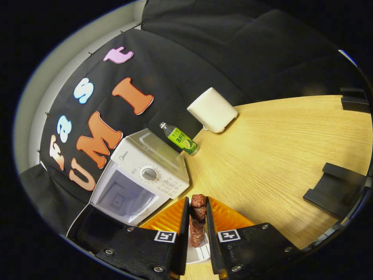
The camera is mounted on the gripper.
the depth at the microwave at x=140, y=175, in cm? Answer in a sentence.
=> The distance between the lens and the microwave at x=140, y=175 is 30.1 centimeters.
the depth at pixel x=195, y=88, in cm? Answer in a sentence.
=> The distance between the lens and pixel x=195, y=88 is 78.1 centimeters.
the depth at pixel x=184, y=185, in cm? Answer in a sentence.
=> The distance between the lens and pixel x=184, y=185 is 32.5 centimeters.
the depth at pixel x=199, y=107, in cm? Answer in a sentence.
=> The distance between the lens and pixel x=199, y=107 is 41.1 centimeters.
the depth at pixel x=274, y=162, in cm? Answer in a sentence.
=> The distance between the lens and pixel x=274, y=162 is 17.4 centimeters.
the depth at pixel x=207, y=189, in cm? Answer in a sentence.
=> The distance between the lens and pixel x=207, y=189 is 27.4 centimeters.
